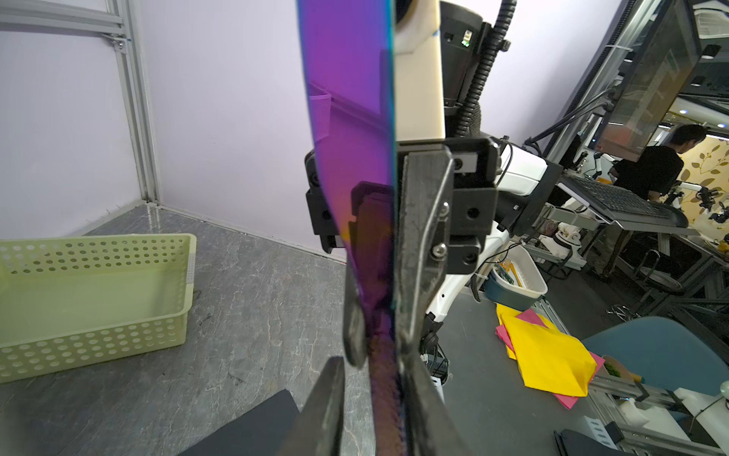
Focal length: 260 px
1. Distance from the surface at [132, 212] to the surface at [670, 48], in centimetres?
121.1 centimetres
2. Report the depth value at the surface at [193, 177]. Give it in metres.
0.725 metres
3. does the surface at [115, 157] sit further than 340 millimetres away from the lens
Yes
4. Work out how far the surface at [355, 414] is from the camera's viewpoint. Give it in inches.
17.2 inches
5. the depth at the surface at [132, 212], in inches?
26.6 inches
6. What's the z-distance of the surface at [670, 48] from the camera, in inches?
17.8 inches
